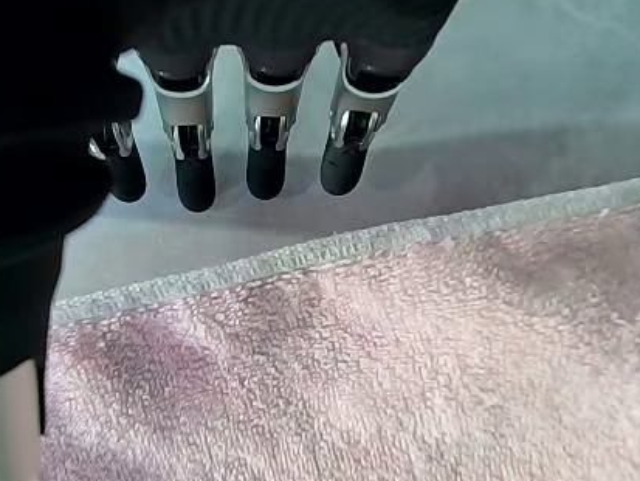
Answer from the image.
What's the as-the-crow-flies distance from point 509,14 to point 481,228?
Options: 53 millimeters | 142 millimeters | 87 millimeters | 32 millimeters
87 millimeters
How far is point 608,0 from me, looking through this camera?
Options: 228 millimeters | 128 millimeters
228 millimeters
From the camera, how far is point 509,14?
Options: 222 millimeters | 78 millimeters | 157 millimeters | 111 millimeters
222 millimeters
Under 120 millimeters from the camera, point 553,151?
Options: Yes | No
No
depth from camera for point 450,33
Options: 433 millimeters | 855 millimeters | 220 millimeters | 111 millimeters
220 millimeters
